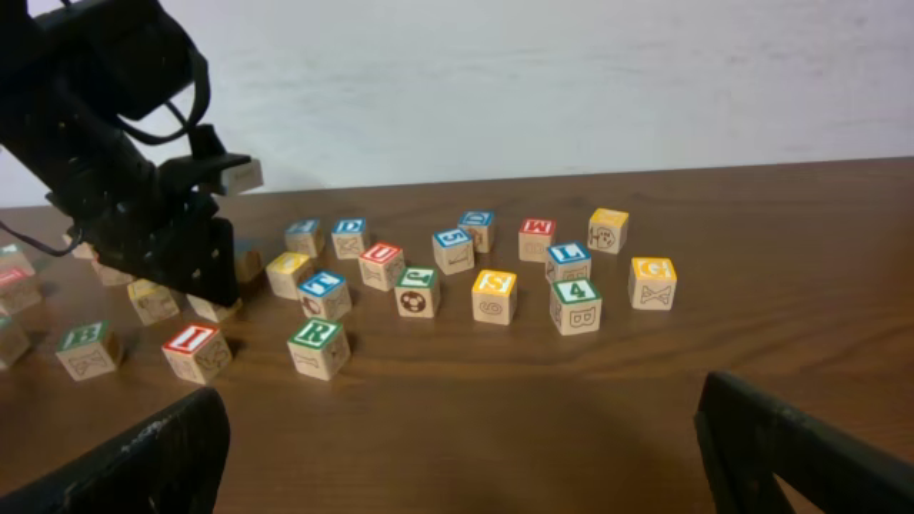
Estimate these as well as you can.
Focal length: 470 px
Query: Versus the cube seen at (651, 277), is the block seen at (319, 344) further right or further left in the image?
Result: left
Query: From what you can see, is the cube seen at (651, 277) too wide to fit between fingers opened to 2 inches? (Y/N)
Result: N
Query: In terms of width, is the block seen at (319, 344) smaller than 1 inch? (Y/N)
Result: N
